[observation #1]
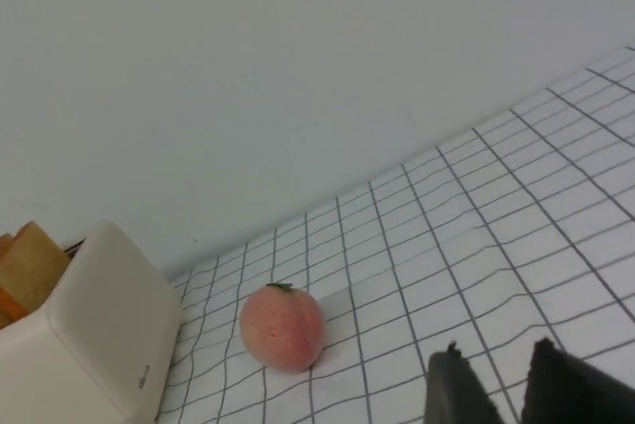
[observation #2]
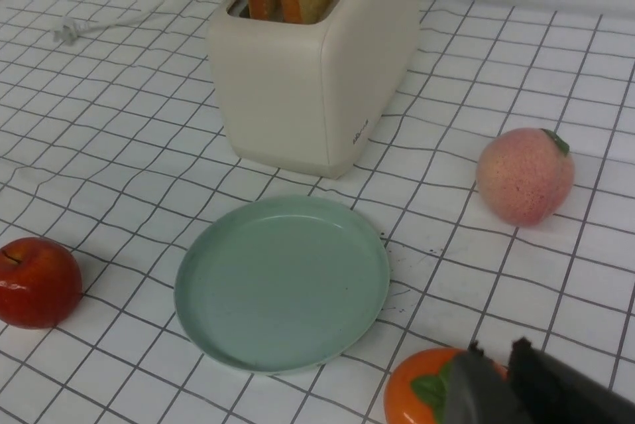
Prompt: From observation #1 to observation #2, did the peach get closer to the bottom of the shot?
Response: no

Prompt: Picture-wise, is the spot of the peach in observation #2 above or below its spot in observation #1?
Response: above

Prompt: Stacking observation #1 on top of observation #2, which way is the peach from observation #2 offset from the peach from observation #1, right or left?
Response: right

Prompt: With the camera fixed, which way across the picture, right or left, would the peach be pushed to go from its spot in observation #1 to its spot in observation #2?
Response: right

